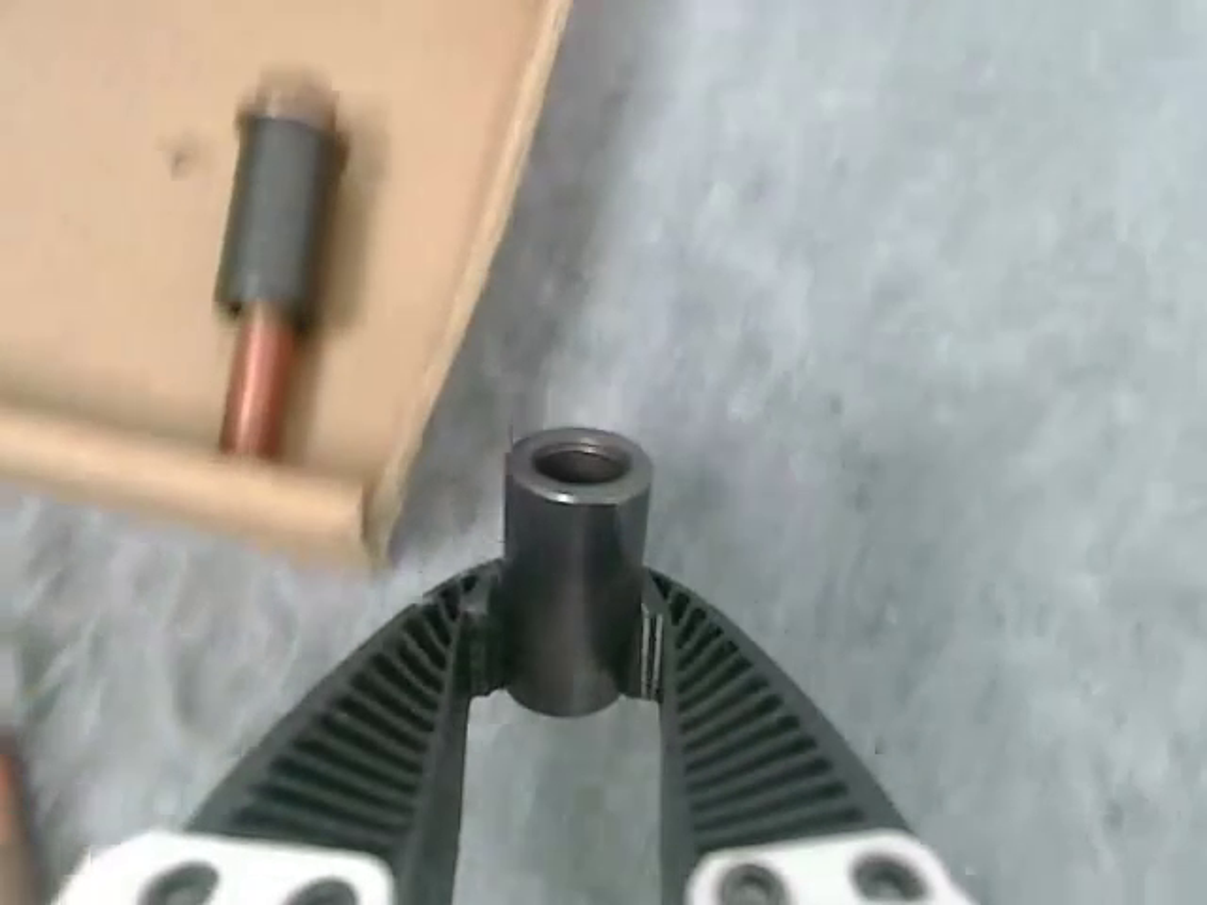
Does the dark sleeve measure less than 3.8 centimetres from side to side?
Answer: Yes
Along whichever side is longest, how long is the dark sleeve in cm?
Answer: Around 3.8 centimetres
